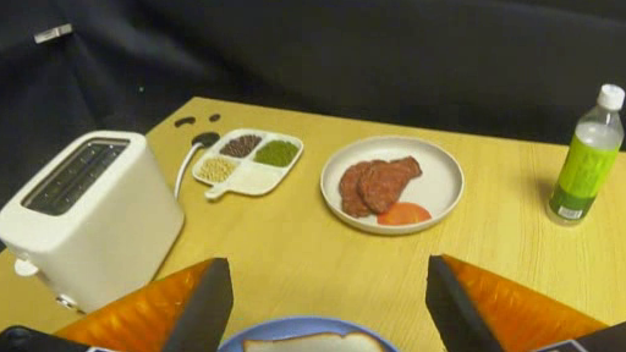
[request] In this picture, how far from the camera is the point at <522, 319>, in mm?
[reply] About 100 millimeters.
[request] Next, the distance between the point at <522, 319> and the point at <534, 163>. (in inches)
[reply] They're about 21 inches apart.
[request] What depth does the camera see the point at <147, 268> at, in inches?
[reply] It's about 17 inches away.
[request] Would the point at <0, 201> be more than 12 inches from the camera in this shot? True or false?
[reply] true
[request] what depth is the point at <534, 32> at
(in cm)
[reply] 50 centimeters.
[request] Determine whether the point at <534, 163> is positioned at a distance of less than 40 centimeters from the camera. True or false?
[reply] false
